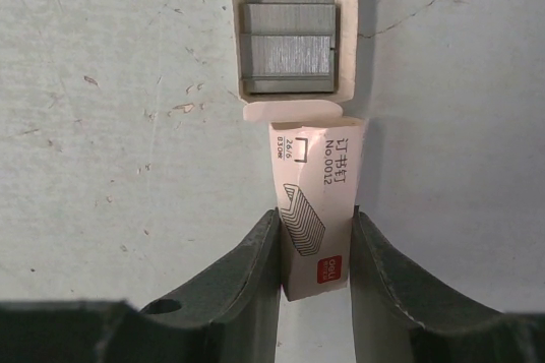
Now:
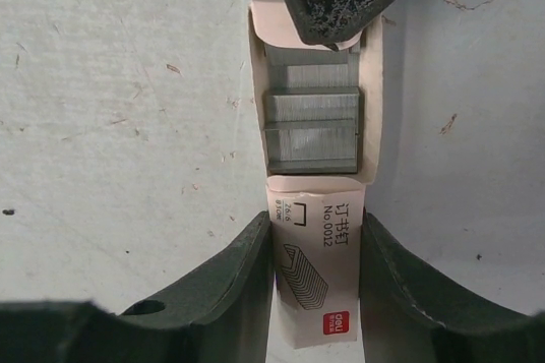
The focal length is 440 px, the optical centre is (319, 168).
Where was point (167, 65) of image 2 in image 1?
[84, 77]
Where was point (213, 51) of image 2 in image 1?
[131, 65]
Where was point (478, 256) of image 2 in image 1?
hidden
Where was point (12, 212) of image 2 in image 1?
out of view
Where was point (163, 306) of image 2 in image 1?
on the gripper
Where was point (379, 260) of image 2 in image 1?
on the gripper
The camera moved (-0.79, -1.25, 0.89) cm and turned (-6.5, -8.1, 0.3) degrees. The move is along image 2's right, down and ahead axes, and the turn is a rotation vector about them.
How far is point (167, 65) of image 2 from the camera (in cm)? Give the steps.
In image 1: (84, 77)
Lens distortion: small
Corrected for the turn = (84, 77) rotated by (6.5, 8.1, -0.3) degrees = (153, 32)
Disparity in y = 32 − 65 = -33 px
Pixels from centre = 32 − 168 = -136 px
Depth = (focal length × move down − pixels from centre × move ahead) / disparity = (440 × (-1.25) − (-136) × 0.89) / (-33) = (-550 − (-121.04)) / (-33) = -428.96 / (-33) = 13.0 cm
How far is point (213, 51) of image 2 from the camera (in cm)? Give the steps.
In image 1: (131, 65)
Lens distortion: small
Corrected for the turn = (131, 65) rotated by (6.5, 8.1, -0.3) degrees = (195, 18)
Disparity in y = 18 − 51 = -33 px
Pixels from centre = 18 − 168 = -150 px
Depth = (focal length × move down − pixels from centre × move ahead) / disparity = (440 × (-1.25) − (-150) × 0.89) / (-33) = (-550 − (-133.5)) / (-33) = -416.5 / (-33) = 12.6 cm
